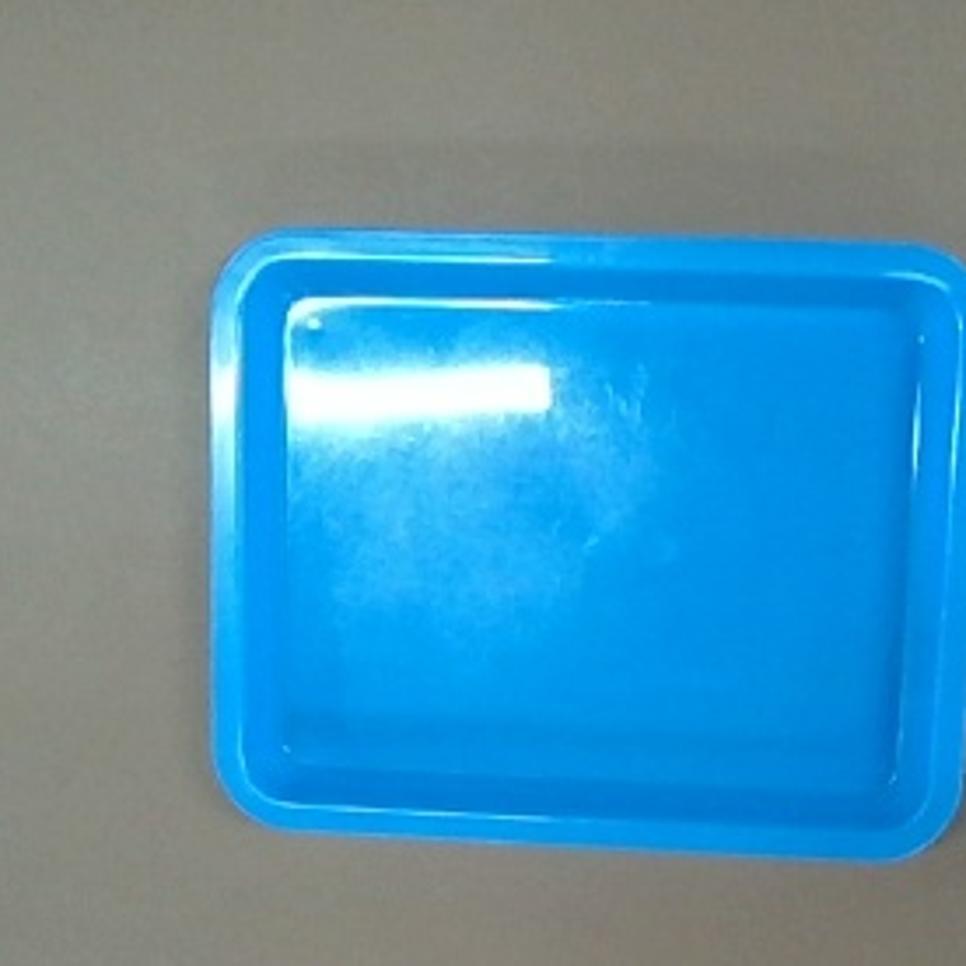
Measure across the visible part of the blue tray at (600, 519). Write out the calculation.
Physical span ~ 26.0 cm
Edge pixels: (578, 842), (606, 241)
Span in the image = sqrt((606 - 578)**2 + (842 - 241)**2) = 602 px
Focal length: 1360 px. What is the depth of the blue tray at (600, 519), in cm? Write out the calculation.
Distance = focal length * physical span / span in the image = 1360 * 26.0 / 602 = 58.7 cm
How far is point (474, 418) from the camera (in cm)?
61.1
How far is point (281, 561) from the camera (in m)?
0.62
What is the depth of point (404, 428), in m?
0.61
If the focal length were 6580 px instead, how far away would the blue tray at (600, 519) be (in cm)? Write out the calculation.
Distance = focal length * physical span / span in the image = 6580 * 26.0 / 602 = 284.2 cm
